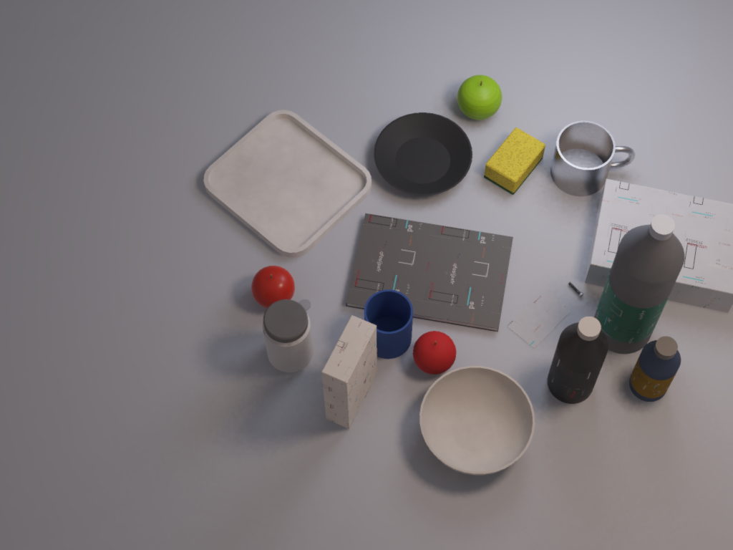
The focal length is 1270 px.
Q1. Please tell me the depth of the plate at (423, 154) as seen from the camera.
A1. about 2.05 m

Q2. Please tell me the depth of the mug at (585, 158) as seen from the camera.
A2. about 2.04 m

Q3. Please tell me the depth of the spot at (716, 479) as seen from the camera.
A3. about 1.80 m

